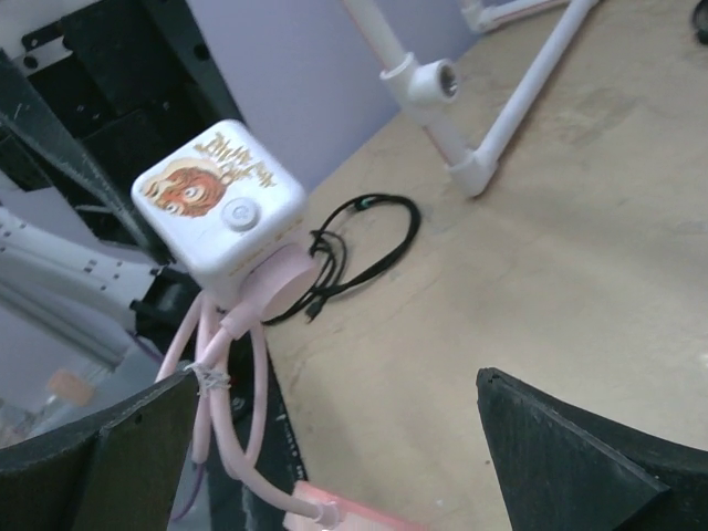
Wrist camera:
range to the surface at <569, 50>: 61.0 centimeters.
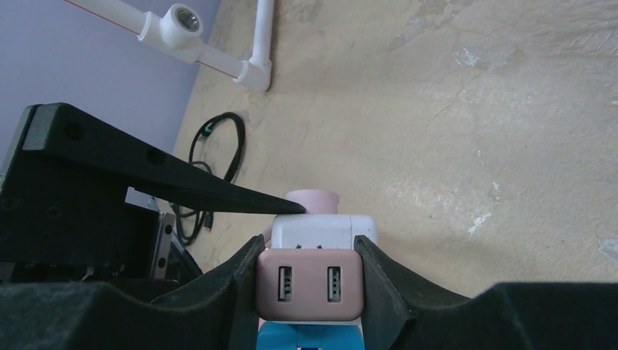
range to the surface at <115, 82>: 63.8 centimeters.
